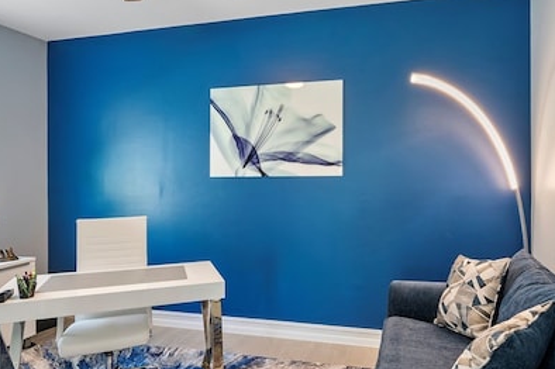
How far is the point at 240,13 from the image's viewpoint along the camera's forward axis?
317cm

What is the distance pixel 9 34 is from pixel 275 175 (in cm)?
269

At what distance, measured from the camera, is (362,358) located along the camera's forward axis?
2766 mm

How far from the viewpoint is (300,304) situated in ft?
10.4

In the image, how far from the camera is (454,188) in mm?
2790

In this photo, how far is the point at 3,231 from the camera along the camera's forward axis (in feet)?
11.6

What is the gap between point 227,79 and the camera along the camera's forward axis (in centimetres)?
334

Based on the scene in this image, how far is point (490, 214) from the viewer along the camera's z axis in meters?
2.71

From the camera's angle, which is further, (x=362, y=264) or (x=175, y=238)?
(x=175, y=238)

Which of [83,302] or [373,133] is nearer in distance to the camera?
[83,302]

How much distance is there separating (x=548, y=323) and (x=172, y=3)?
3081mm

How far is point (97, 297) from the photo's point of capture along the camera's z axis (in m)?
1.99

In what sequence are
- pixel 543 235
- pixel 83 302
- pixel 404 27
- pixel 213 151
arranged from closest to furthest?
pixel 83 302
pixel 543 235
pixel 404 27
pixel 213 151

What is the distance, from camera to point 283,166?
3191mm

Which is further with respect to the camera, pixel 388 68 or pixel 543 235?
pixel 388 68

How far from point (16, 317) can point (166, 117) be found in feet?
6.77

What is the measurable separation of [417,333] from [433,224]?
1.04 meters

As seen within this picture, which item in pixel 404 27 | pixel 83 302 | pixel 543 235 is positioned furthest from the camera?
pixel 404 27

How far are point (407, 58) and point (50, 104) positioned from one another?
3.37m

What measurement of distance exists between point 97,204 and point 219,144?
4.54ft

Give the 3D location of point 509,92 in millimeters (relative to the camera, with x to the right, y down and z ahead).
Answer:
(1655, -661, 2656)

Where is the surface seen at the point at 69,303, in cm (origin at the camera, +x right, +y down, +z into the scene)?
(-100, 57, 195)

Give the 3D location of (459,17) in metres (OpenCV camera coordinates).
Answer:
(1.34, -1.22, 2.73)
